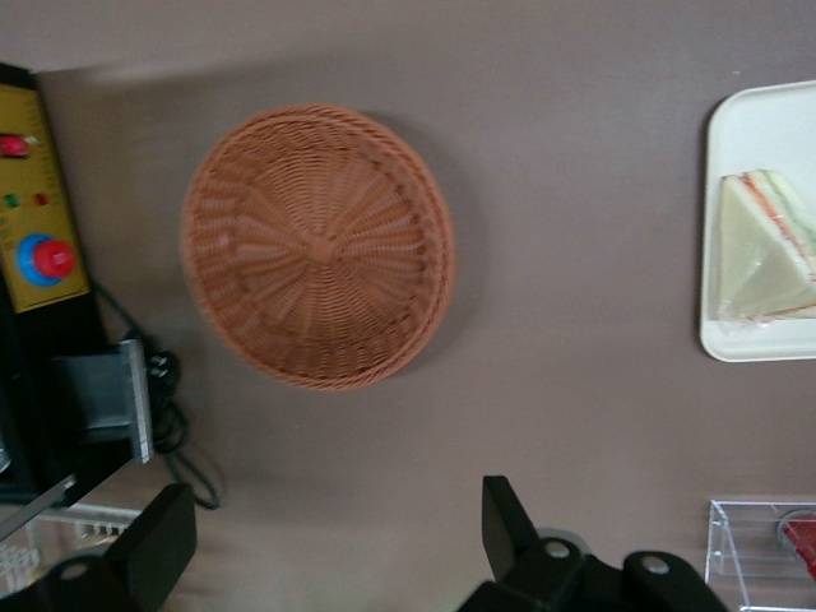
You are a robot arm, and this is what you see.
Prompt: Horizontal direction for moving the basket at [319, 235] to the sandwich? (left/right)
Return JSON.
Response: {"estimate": "right"}

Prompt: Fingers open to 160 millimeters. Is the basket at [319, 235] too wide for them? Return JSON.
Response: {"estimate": true}

